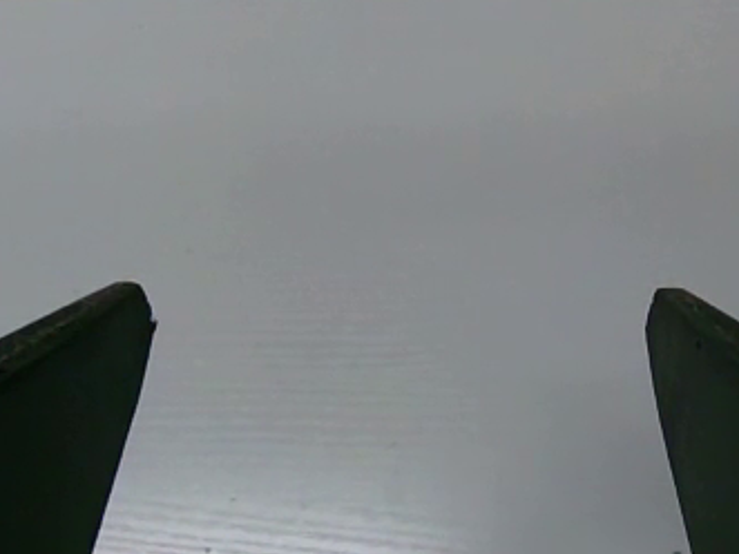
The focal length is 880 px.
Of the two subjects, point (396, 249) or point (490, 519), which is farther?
point (396, 249)

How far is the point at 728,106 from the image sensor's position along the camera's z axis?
1.284 ft

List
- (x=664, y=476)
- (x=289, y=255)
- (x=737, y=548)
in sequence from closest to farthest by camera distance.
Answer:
(x=737, y=548) < (x=664, y=476) < (x=289, y=255)

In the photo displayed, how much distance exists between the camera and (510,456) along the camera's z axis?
14.88 inches

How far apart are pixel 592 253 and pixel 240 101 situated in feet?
0.64

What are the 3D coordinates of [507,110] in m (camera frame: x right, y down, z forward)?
(0.067, -0.080, 0.415)

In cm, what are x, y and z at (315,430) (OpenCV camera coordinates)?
(-2.3, 6.7, 40.0)

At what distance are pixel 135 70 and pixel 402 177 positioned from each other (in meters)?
0.16

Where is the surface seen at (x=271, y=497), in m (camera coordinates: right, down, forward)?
(-0.042, 0.095, 0.397)

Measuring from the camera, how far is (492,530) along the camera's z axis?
372mm

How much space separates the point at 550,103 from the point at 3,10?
31.3 cm

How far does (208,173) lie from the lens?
443mm

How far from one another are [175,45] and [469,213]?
0.610 ft

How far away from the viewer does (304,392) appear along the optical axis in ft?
1.33

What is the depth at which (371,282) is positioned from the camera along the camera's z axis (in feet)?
1.35

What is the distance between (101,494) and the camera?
0.14 m

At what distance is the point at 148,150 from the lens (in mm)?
453

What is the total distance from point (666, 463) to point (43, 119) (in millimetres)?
354

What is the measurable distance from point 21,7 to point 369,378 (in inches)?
11.54

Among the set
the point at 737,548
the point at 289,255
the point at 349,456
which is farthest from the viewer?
the point at 289,255

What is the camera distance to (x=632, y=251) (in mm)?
386

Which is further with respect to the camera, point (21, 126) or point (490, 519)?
point (21, 126)

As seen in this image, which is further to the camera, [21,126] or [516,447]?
[21,126]
